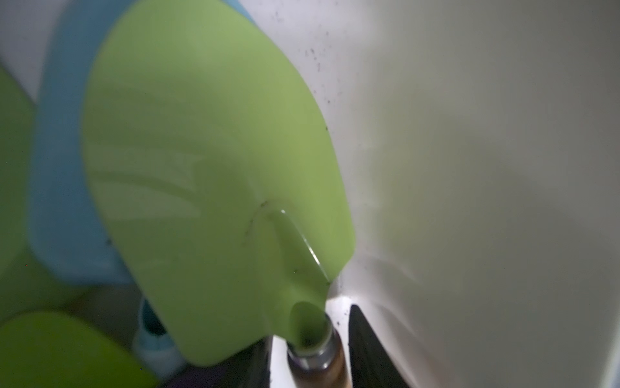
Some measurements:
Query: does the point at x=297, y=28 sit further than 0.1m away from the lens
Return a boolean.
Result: false
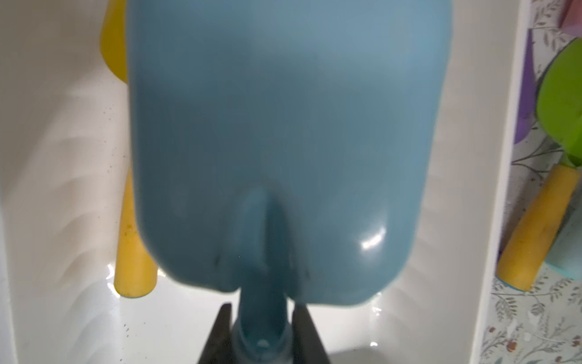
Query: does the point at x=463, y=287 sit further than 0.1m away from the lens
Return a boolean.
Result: true
